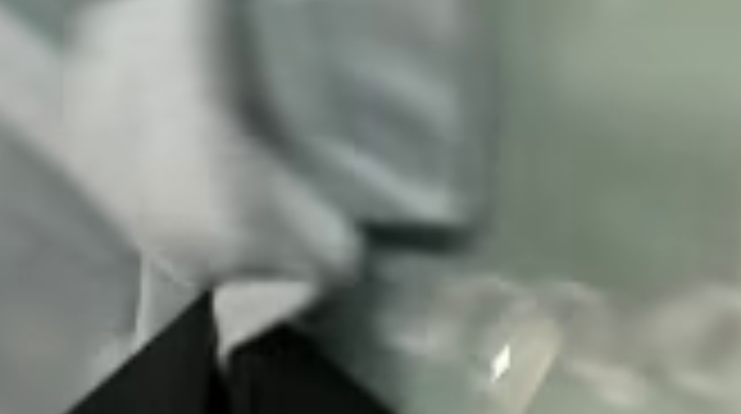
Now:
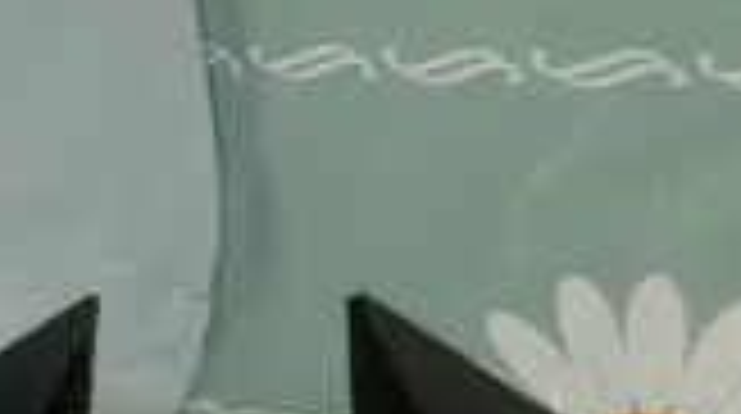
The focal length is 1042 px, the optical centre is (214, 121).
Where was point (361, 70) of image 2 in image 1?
out of view
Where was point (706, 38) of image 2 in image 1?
out of view
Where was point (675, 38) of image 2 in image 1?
out of view
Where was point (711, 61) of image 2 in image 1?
out of view
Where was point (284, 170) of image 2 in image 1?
out of view
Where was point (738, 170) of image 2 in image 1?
out of view
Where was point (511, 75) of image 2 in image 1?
out of view
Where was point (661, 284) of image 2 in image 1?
out of view
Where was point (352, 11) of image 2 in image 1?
out of view
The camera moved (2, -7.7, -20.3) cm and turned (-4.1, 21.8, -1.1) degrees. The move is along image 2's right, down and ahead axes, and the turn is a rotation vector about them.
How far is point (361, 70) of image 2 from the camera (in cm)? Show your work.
Match in image 1: out of view, so can't triangulate
Depth ~ 26.5 cm
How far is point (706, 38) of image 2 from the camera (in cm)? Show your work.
Match in image 1: out of view, so can't triangulate
Depth ~ 23.2 cm
